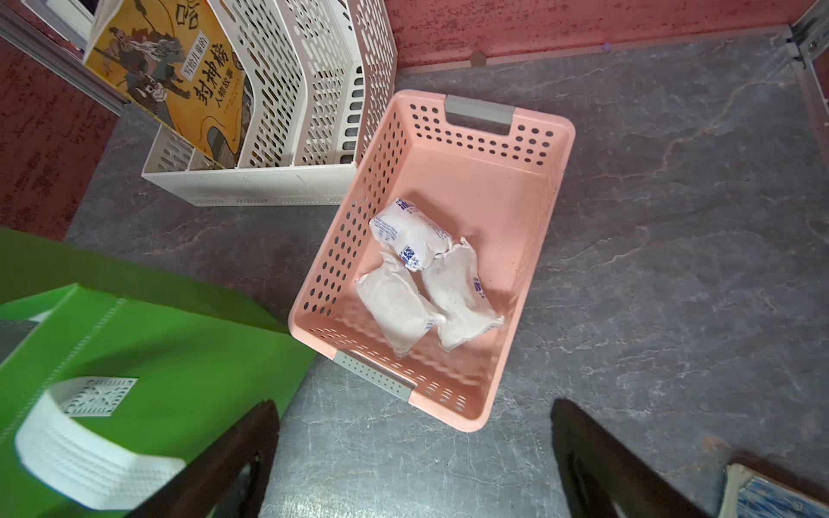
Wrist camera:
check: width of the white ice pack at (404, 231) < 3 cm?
no
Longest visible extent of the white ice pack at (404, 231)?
8.2 cm
